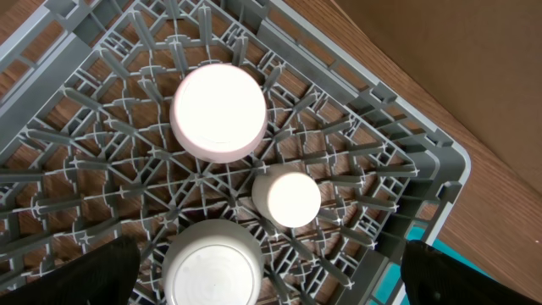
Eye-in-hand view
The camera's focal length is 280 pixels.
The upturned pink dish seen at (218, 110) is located 8.9 in from the end effector's fingertips.
